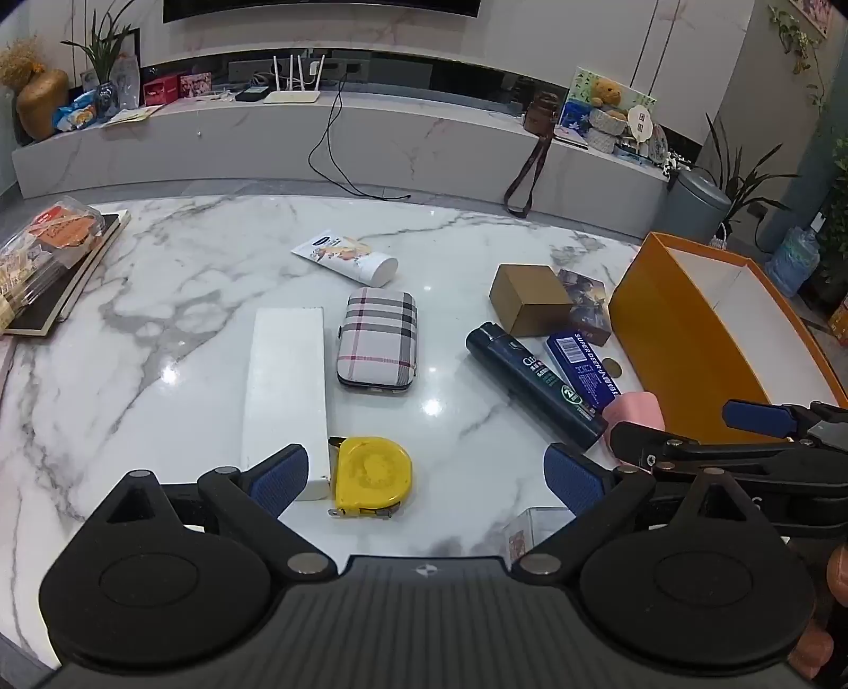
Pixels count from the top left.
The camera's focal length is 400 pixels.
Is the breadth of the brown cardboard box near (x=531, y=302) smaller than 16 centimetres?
yes
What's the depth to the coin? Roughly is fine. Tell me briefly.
Depth: 37 centimetres.
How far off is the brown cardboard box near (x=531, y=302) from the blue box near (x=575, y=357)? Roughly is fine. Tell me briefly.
Around 7 centimetres.
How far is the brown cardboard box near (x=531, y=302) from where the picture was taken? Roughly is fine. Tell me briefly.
The depth is 34 centimetres.
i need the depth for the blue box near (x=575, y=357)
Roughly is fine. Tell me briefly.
34 centimetres, roughly.
